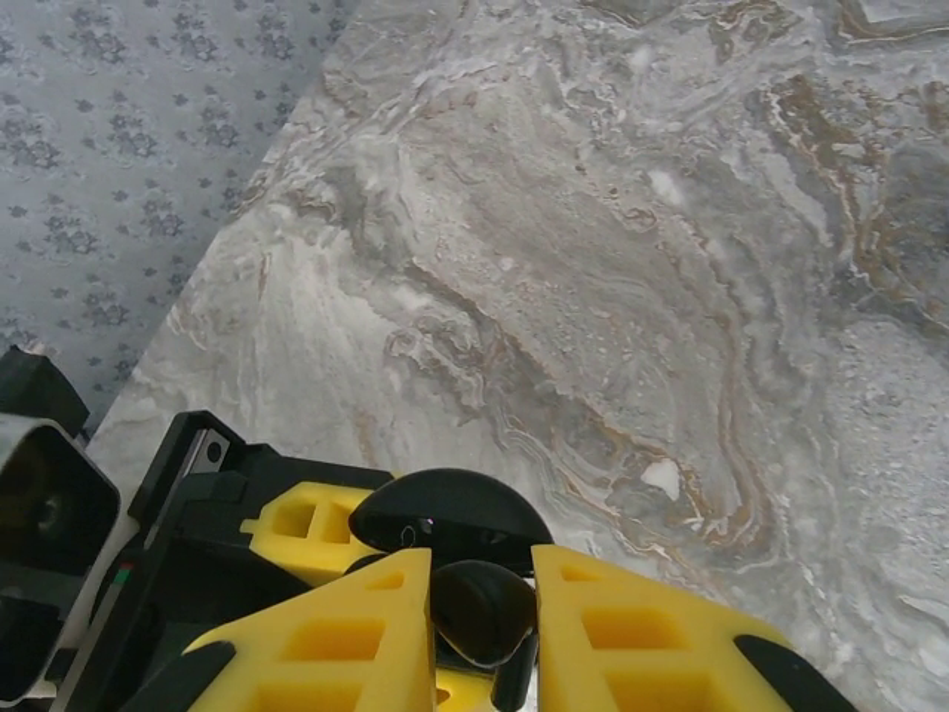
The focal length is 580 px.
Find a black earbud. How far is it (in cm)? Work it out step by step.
Pixel: (475, 600)
Edge pixels: (483, 562), (483, 668)
Size in pixels = 668 - 562 = 106 px
Real size: about 1.5 cm
Distance from the camera = focal length * real size / size in pixels = 580 * 1.5 / 106 = 8.2 cm
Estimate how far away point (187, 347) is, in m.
0.575
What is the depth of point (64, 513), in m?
0.113
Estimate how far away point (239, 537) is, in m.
0.144
